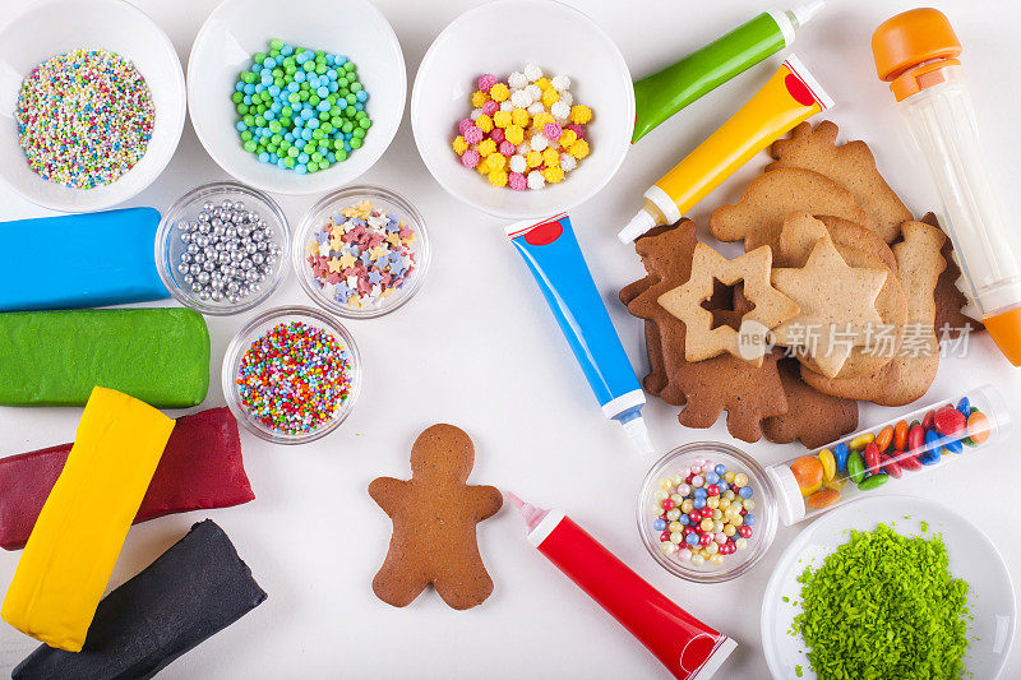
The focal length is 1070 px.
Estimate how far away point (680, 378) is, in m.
0.45
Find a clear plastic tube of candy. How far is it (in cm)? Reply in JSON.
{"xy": [888, 452], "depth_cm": 45.8}
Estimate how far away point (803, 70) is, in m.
0.46
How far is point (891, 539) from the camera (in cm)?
45.5
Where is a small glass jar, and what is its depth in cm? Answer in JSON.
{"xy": [689, 489], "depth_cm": 46.1}
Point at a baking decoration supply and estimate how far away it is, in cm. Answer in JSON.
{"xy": [160, 611], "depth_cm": 43.1}
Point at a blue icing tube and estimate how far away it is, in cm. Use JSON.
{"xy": [583, 318], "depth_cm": 45.9}
